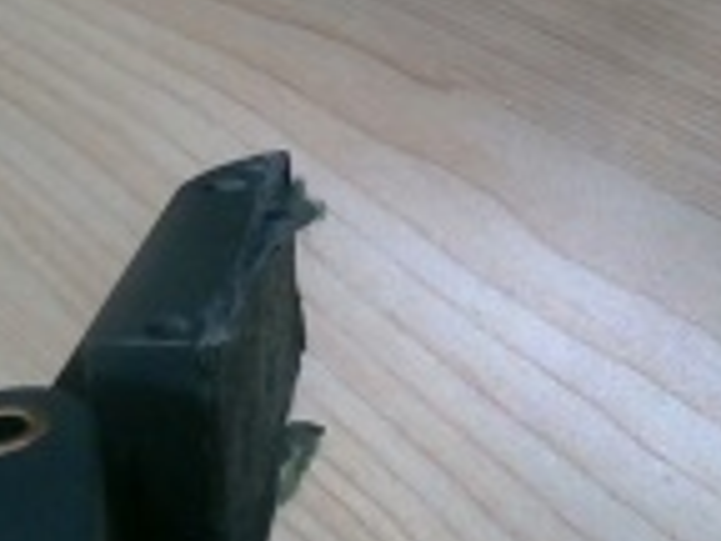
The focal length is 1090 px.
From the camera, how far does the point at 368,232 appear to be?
0.208 metres

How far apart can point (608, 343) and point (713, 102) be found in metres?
0.050

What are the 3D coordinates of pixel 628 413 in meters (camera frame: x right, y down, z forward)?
(0.043, 0.023, 0.175)

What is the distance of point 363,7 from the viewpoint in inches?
9.17

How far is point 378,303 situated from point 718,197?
64mm

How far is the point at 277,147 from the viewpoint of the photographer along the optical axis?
22.5 centimetres

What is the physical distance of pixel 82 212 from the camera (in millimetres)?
236

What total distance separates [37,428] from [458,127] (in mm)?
151

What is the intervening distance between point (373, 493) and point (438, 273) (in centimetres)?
4.1

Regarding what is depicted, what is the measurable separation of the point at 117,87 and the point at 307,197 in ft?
0.203

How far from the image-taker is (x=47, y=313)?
0.227 metres

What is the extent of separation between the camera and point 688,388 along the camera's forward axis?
0.569ft

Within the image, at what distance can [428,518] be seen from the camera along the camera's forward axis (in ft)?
0.591

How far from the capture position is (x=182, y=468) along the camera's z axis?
7.4cm

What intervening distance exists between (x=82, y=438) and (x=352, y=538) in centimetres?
12.0

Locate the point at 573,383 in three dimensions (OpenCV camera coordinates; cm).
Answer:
(3.6, 1.8, 18.1)

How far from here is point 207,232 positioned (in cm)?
8.7

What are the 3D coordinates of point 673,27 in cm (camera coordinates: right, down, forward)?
(6.0, -4.7, 20.3)
